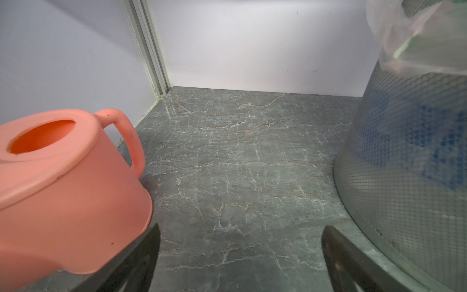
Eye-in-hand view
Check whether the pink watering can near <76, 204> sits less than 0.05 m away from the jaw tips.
Nope
